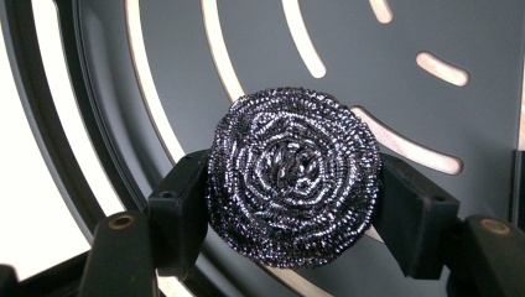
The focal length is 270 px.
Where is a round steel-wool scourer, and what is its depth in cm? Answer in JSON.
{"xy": [294, 166], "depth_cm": 7.0}
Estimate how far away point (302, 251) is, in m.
0.071
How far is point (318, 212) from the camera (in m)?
0.068
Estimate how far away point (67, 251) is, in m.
0.139
